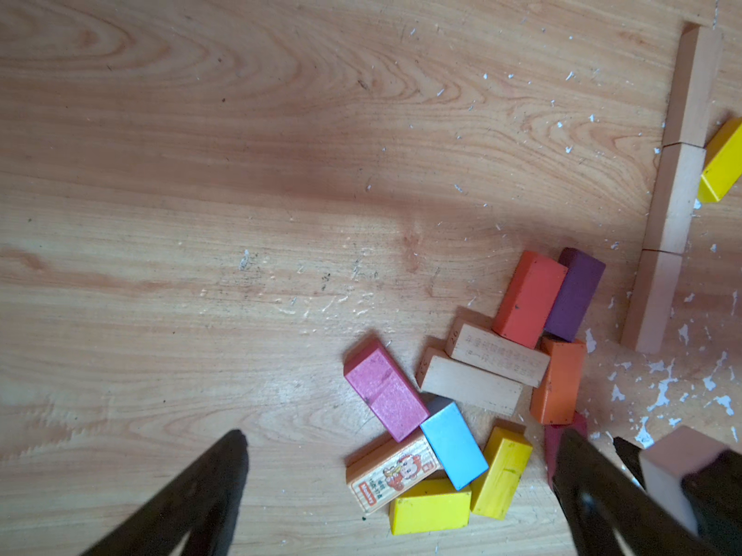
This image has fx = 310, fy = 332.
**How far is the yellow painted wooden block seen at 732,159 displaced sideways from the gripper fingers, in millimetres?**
Probably 259 millimetres right.

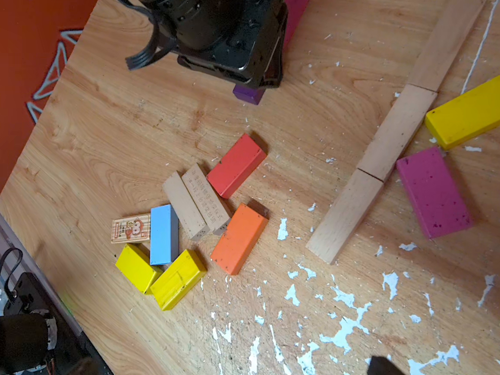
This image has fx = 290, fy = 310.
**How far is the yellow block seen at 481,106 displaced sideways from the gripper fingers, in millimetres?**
Probably 181 millimetres right.

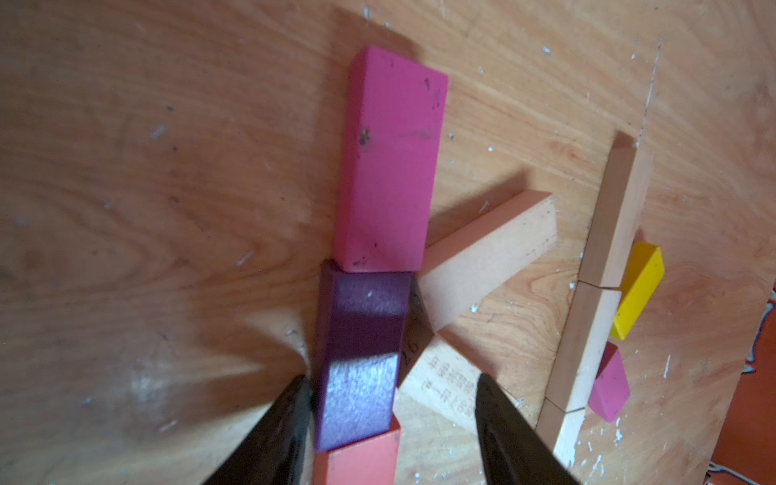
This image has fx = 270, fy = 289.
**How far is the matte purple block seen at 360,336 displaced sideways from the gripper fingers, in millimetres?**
Probably 11 millimetres left.

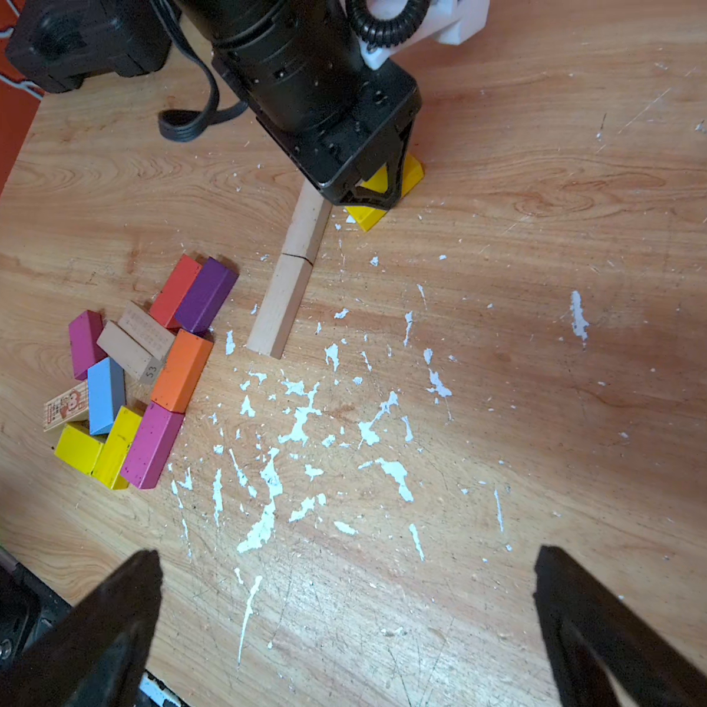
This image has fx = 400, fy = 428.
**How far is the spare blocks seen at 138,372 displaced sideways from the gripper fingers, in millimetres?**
Probably 186 millimetres left.

